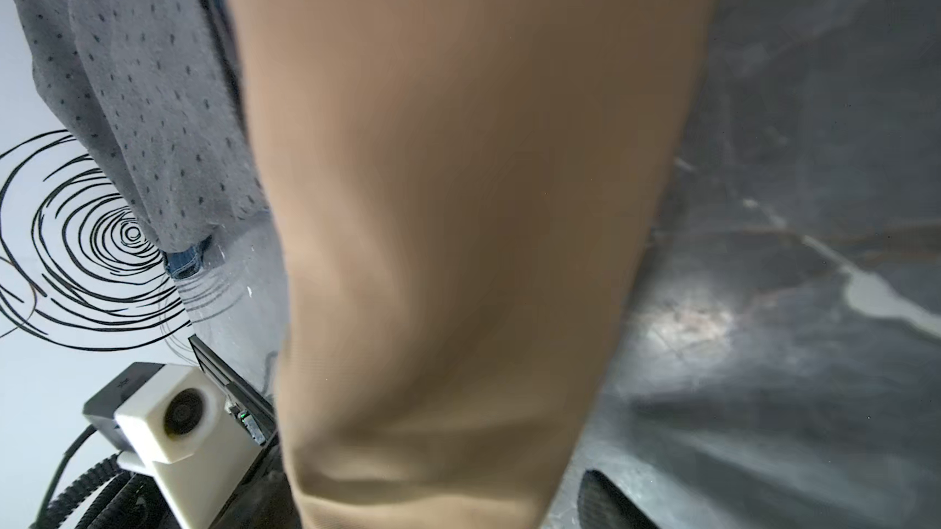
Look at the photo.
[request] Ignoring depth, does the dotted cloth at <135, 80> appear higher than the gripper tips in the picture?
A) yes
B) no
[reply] A) yes
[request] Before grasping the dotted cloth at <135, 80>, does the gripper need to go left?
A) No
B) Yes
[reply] B) Yes
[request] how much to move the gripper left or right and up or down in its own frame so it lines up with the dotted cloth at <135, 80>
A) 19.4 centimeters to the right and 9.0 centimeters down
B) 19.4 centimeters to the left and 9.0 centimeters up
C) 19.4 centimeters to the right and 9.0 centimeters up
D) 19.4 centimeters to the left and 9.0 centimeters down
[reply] B) 19.4 centimeters to the left and 9.0 centimeters up
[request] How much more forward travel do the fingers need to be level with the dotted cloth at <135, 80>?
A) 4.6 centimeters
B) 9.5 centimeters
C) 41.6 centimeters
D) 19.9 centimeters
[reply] D) 19.9 centimeters
